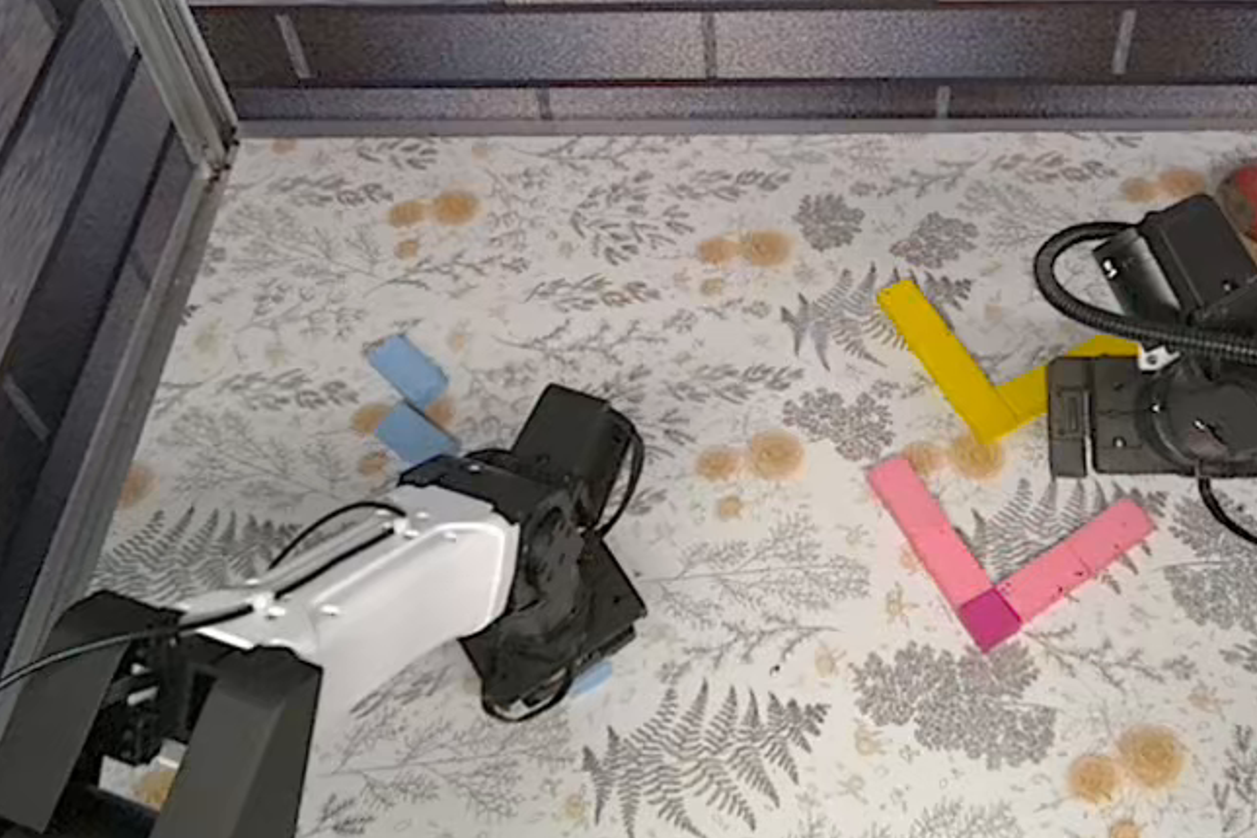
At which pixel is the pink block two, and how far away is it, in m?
(1047, 579), 0.961 m
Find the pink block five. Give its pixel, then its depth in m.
(911, 503), 1.004 m
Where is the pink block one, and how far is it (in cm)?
(1104, 540), 98.0 cm
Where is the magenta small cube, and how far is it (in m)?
(990, 616), 0.942 m
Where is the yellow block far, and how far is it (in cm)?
(920, 324), 109.7 cm
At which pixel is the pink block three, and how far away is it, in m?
(948, 552), 0.971 m
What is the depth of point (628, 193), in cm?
119.2
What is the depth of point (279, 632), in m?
0.506
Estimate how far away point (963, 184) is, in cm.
119.9
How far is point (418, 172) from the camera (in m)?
1.210
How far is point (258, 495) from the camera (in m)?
1.010
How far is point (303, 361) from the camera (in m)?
1.083
